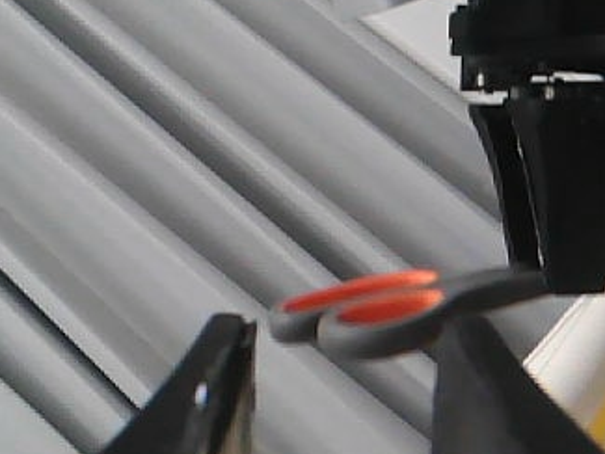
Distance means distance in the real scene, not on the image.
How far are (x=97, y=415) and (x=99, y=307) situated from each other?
0.114 metres

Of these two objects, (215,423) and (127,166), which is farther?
(127,166)

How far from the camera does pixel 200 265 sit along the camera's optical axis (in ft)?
3.194

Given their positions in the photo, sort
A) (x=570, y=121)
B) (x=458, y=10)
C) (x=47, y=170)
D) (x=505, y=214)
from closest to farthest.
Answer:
(x=570, y=121) → (x=458, y=10) → (x=505, y=214) → (x=47, y=170)

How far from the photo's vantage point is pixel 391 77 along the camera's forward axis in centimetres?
117.4

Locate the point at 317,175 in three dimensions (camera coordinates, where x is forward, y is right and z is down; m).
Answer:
(1.107, 0.018, -0.062)

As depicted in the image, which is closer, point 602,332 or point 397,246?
point 602,332

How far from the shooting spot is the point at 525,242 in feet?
1.135

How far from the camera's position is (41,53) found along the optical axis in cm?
111.0

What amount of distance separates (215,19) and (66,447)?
56.3cm

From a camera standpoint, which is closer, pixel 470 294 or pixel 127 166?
pixel 470 294

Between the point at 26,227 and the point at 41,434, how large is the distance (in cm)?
23.4

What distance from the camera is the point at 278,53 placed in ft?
3.789

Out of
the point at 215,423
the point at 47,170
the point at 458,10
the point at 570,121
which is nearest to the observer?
the point at 215,423

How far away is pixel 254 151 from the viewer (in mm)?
1072

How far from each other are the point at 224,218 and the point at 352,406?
25.3cm

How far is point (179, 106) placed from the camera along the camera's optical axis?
1108 millimetres

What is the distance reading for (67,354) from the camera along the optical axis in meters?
0.924

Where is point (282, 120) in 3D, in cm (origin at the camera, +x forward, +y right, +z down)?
(113.0, -2.6, -13.2)

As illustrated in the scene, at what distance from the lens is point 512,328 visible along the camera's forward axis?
1.025 metres

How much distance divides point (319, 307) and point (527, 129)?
9.1cm

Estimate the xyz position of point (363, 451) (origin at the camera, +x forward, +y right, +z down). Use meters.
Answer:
(0.902, 0.059, 0.210)

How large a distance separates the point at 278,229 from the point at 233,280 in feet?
0.239
